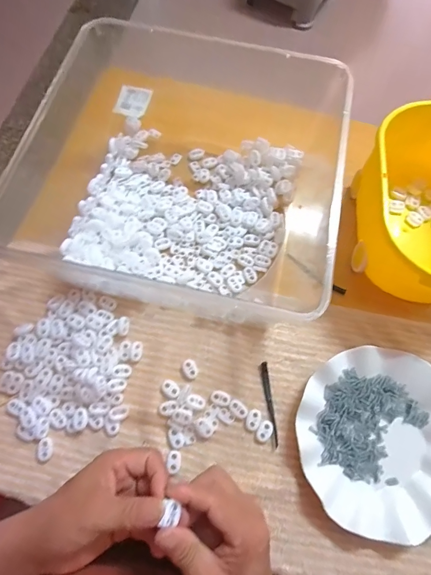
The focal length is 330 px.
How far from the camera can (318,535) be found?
338 millimetres

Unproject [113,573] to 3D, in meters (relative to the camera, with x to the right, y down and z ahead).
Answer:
(-0.092, 0.256, 0.299)

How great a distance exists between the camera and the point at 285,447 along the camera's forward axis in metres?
0.36

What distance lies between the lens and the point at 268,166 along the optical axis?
464 millimetres

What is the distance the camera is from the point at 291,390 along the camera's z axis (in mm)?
382

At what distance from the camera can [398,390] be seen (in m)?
0.38

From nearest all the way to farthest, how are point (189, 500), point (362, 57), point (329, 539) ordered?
point (189, 500) < point (329, 539) < point (362, 57)

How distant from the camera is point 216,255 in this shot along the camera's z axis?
433 mm

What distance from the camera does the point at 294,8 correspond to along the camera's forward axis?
1.33 meters

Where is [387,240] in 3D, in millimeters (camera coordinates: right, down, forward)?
(185, -50, 358)

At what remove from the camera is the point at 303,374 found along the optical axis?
388mm

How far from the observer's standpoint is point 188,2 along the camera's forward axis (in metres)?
1.46

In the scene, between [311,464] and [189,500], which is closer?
[189,500]

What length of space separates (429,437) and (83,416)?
0.38m

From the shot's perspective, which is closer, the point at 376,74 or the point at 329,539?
the point at 329,539

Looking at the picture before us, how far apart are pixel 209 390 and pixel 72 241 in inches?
9.26

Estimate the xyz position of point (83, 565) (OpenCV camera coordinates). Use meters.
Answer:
(-0.114, 0.241, 0.290)

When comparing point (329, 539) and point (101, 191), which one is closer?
point (329, 539)

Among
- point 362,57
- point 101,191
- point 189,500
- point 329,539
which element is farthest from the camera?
point 362,57

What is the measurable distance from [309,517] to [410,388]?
177 millimetres

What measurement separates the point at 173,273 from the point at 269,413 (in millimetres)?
201

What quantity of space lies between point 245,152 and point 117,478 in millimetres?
422

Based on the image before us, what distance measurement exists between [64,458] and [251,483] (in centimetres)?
19.8
